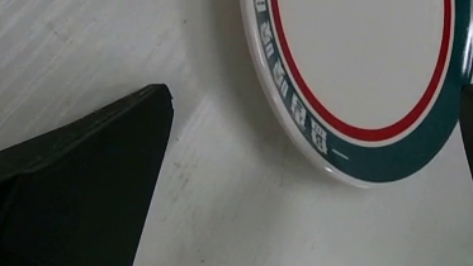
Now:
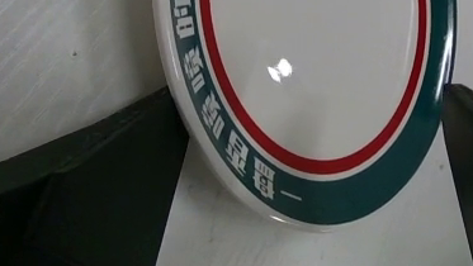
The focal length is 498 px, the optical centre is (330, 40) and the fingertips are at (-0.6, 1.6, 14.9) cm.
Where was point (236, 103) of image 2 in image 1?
[296, 72]
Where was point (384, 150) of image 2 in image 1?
[416, 125]
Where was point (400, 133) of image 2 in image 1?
[429, 111]
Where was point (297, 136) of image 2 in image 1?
[342, 106]
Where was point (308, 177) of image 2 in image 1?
[353, 142]
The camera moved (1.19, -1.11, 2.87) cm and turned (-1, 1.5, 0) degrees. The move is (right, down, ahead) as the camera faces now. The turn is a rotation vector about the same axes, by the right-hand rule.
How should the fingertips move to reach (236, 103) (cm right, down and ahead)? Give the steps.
Match in image 1: (296, 72)
Lens distortion: small
Corrected for the turn = (296, 72) rotated by (1, -1.5, 0) degrees = (283, 63)
Parallax in x = 283 − 236 = 47 px
Pixels from centre = 283 − 330 = -47 px
Depth = (focal length × move right − pixels from centre × move ahead) ÷ parallax = (498 × 1.19 − (-47) × 2.87) ÷ 47 = (592.62 − (-134.89)) ÷ 47 = 727.51 ÷ 47 = 15.5 cm
Right of the camera = (x − centre x) × depth ÷ focal length = (236 − 330) × 15.5 ÷ 498 = -2.9 cm
Down from the camera = (y − centre y) × depth ÷ focal length = (103 − 40) × 15.5 ÷ 498 = 2.0 cm
Offset = (right, down, depth) − fingertips = (-2.9, 2.0, 15.5) − (-0.6, 1.6, 14.9) = (-2.3, 0.4, 0.6) cm
Is that point where the fingertips would close? maybe
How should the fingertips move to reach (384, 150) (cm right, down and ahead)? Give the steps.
Match in image 1: (416, 125)
Lens distortion: small
Corrected for the turn = (416, 125) rotated by (1, -1.5, 0) degrees = (402, 116)
Parallax in y = 116 − 150 = -34 px
Pixels from centre = 116 − 40 = 76 px
Depth = (focal length × move down − pixels from centre × move ahead) ÷ parallax = (498 × (-1.11) − 76 × 2.87) ÷ (-34) = (-552.78 − 218.12) ÷ (-34) = -770.9 ÷ (-34) = 22.7 cm
Right of the camera = (x − centre x) × depth ÷ focal length = (384 − 330) × 22.7 ÷ 498 = 2.5 cm
Down from the camera = (y − centre y) × depth ÷ focal length = (150 − 40) × 22.7 ÷ 498 = 5.0 cm
Offset = (right, down, depth) − fingertips = (2.5, 5.0, 22.7) − (-0.6, 1.6, 14.9) = (3.1, 3.4, 7.8) cm
Is that point where the fingertips would close? no
